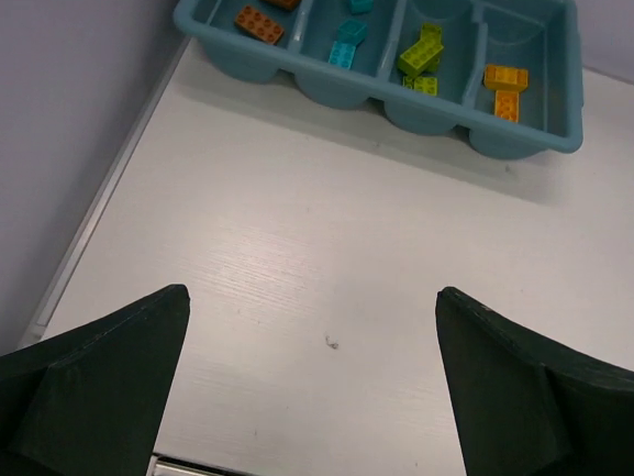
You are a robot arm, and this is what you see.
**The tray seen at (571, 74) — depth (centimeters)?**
55.9cm

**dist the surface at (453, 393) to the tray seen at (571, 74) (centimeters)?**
58.7cm

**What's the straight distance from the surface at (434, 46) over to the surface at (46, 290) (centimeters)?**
57.6cm

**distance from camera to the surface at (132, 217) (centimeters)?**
48.6cm

